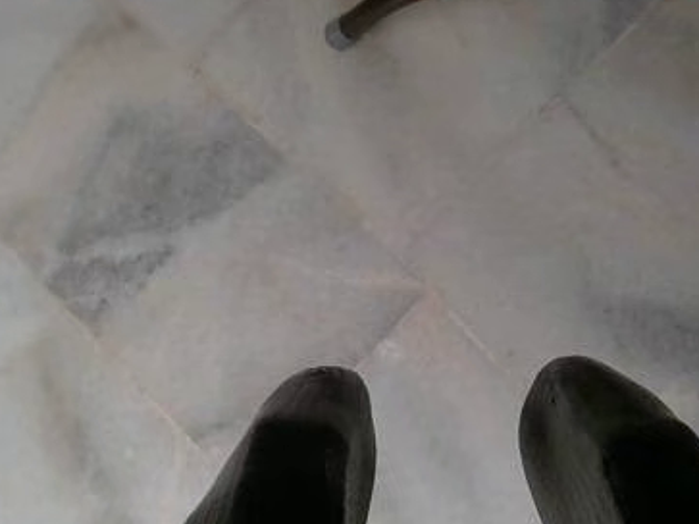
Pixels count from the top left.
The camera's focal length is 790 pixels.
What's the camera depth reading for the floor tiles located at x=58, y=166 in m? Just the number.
0.823
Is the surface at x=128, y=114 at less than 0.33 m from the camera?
Nope
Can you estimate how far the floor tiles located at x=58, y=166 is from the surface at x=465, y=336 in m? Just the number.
0.450
